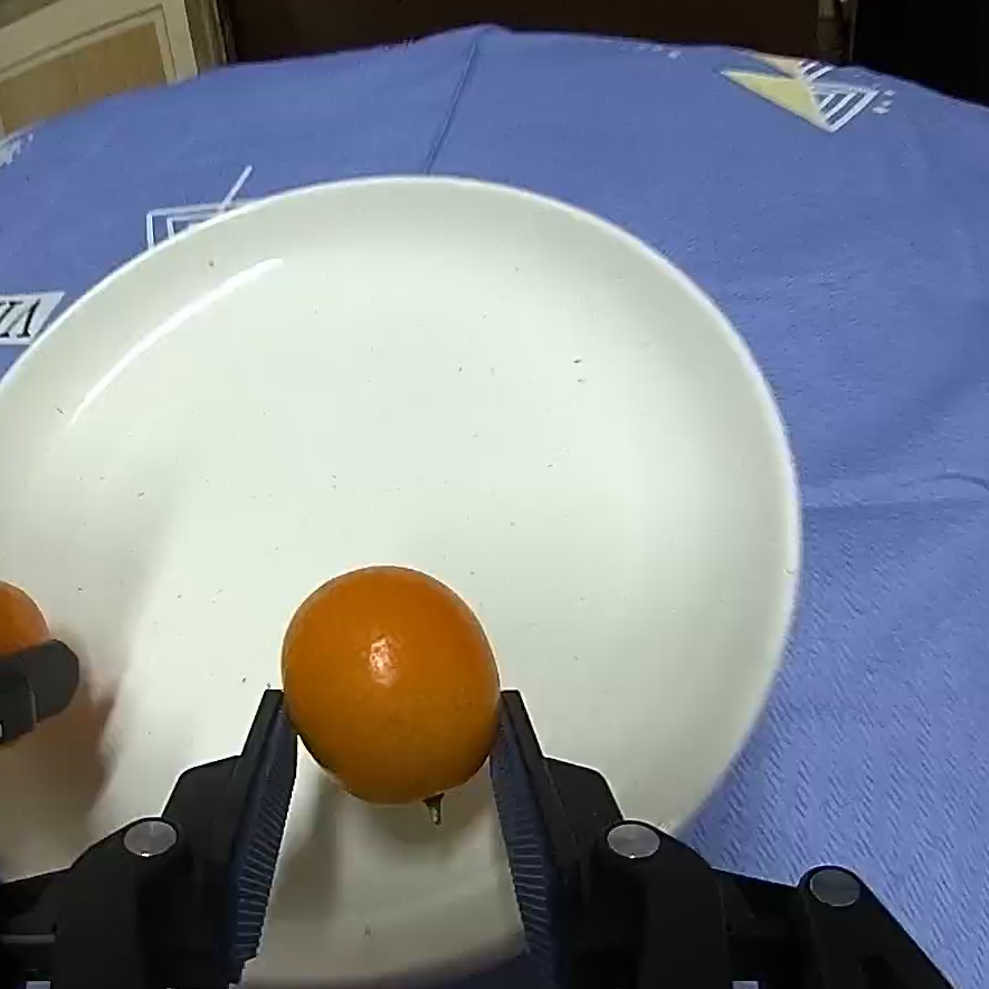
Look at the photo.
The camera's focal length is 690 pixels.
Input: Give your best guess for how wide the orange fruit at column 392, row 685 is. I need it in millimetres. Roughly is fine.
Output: About 35 millimeters
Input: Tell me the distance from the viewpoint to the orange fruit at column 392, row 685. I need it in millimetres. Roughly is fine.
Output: About 104 millimeters
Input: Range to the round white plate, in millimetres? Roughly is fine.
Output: About 209 millimeters
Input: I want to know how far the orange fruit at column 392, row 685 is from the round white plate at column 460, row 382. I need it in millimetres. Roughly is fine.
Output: About 128 millimeters
